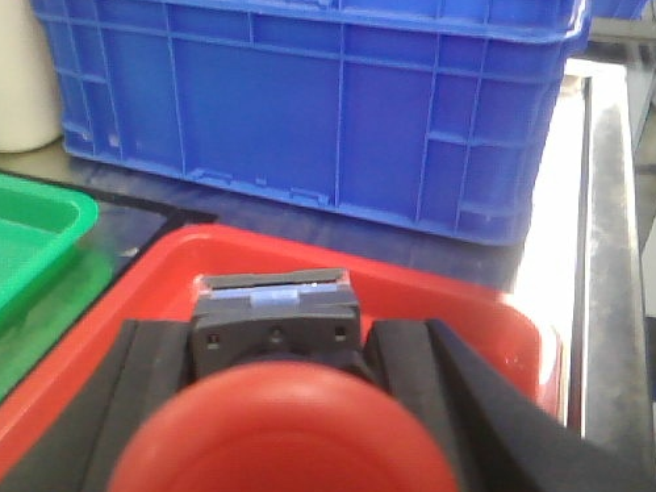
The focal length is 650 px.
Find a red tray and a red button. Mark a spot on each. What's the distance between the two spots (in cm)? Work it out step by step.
Red tray: at (189, 269), depth ~ 44.5 cm
Red button: at (283, 458), depth ~ 7.3 cm
Offset across the image ~ 6.7 cm
Depth offset = 44.5 - 7.3 = 37.2 cm
Straight-line distance = sqrt(offset across the image**2 + depth offset**2) = sqrt(6.7**2 + 37.2**2) = 37.8 cm
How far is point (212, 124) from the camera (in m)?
0.52
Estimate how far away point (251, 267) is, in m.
0.44
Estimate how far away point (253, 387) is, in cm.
7.5
